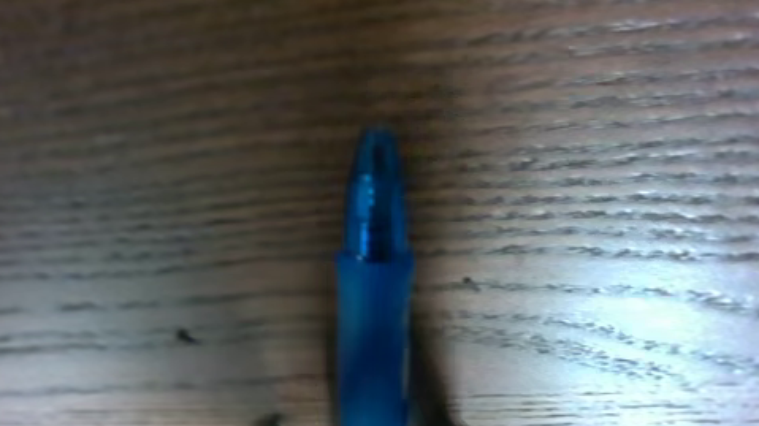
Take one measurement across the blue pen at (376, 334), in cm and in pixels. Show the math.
True size ≈ 1.0 cm
Endpoints: (338, 334), (406, 334)
Size in pixels = 406 − 338 = 68 px
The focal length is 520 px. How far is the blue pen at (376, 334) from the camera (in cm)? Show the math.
Distance from the camera = focal length × true size / size in pixels = 520 × 1.0 / 68 = 7.6 cm
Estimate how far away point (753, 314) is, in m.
0.080
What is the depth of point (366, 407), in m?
0.081
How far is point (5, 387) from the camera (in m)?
0.104
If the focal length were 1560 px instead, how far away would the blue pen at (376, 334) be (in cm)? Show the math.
Distance from the camera = focal length × true size / size in pixels = 1560 × 1.0 / 68 = 22.9 cm
